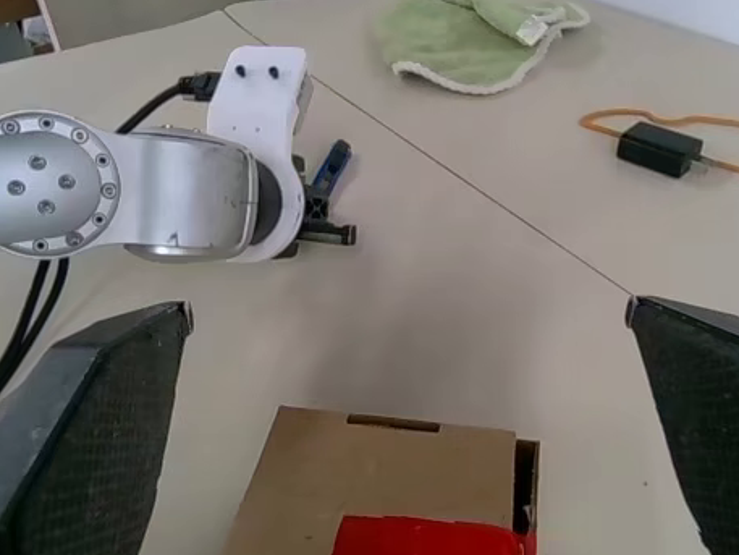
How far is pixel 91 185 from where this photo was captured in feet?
0.813

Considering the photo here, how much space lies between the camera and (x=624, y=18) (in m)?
0.707

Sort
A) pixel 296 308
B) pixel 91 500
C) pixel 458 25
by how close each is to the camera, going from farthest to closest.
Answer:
pixel 458 25
pixel 296 308
pixel 91 500

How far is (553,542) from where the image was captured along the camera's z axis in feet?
0.822

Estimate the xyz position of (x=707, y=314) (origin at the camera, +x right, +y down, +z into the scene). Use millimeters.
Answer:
(46, 5, 87)

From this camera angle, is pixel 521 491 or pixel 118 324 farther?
pixel 521 491

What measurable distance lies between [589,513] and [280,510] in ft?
0.425

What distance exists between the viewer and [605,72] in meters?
0.599

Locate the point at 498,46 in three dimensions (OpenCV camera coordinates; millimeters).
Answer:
(129, -231, 633)

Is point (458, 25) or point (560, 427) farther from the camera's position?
point (458, 25)

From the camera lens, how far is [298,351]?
34.2cm

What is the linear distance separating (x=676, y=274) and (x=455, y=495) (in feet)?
0.765

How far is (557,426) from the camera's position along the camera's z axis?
0.961 ft

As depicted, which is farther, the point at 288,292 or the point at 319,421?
the point at 288,292

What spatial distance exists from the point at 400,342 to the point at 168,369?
0.254 meters

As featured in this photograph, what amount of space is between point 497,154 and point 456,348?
20.9 cm

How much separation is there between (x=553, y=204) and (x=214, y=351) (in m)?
0.243

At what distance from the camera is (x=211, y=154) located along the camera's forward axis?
268 millimetres

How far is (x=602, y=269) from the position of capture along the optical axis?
0.378m

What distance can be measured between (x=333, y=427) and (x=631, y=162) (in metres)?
0.341

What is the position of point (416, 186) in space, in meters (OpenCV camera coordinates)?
(0.034, -0.065, 0.461)

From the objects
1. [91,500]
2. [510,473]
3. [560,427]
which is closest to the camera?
[91,500]

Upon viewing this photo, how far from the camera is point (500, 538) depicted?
192 millimetres
